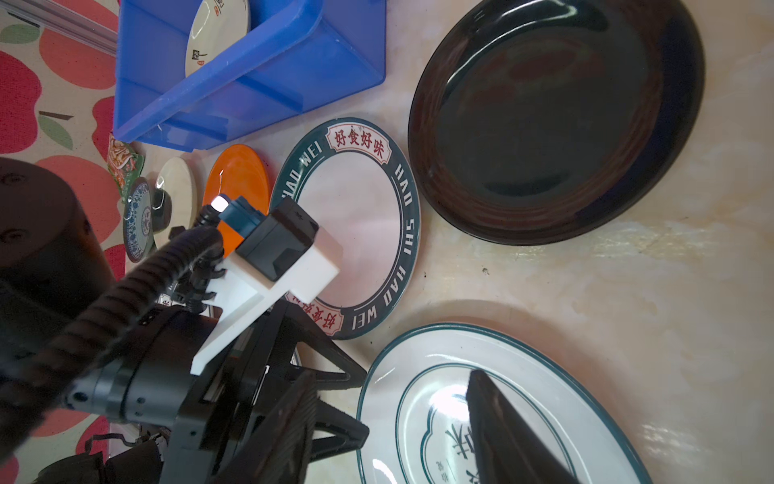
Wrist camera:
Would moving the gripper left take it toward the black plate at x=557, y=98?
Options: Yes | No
No
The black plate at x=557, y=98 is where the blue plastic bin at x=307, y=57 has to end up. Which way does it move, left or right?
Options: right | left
right
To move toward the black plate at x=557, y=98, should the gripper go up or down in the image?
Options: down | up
up
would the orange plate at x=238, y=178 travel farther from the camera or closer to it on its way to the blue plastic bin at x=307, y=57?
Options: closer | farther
closer
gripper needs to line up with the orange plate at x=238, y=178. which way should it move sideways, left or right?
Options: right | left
left
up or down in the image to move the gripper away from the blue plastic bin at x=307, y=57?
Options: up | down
down
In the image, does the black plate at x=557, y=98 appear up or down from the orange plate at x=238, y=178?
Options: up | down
up
